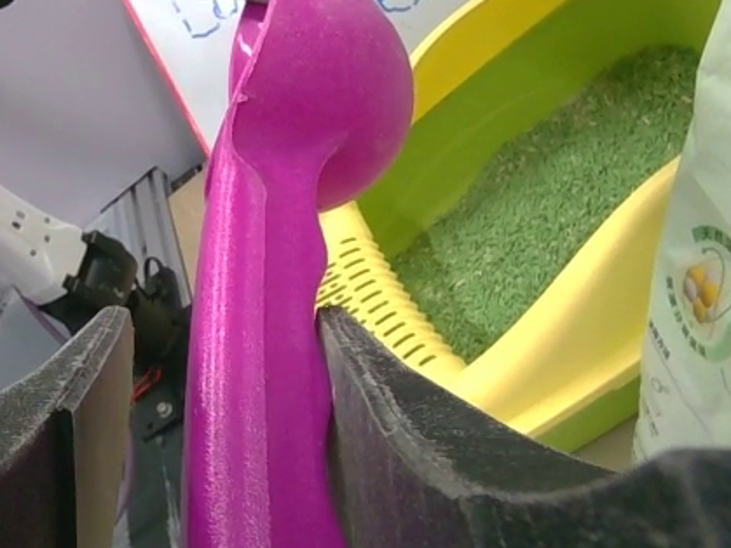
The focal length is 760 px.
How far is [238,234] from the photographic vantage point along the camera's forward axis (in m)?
0.133

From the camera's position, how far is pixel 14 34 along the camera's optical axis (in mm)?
782

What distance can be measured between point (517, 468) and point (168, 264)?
785 mm

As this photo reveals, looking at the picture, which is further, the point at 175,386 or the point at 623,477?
the point at 175,386

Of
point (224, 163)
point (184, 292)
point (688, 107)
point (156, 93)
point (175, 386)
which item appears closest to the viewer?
point (224, 163)

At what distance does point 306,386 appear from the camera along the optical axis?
0.403 feet

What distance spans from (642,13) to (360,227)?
256 millimetres

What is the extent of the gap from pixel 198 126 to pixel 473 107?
0.969 feet

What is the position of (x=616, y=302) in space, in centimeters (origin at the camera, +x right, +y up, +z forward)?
(11.9, -1.3, 39.5)

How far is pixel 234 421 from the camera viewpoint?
4.40 inches

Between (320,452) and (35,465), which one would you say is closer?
(35,465)

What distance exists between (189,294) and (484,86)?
1.203 feet

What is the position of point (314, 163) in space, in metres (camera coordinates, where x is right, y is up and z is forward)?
(-0.011, 0.023, 0.154)

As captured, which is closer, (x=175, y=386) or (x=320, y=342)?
(x=320, y=342)

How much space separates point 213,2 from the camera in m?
0.729

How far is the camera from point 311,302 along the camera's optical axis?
5.27 inches

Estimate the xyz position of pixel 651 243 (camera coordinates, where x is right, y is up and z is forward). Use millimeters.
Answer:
(132, 15, 385)

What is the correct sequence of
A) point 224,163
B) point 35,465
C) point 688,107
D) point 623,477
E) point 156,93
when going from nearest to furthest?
point 623,477 < point 35,465 < point 224,163 < point 688,107 < point 156,93

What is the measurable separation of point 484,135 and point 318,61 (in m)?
0.482

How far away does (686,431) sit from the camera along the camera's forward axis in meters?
0.319

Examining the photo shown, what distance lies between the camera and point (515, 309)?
54.6 cm

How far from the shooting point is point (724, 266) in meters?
0.284

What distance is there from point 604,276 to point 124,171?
708mm
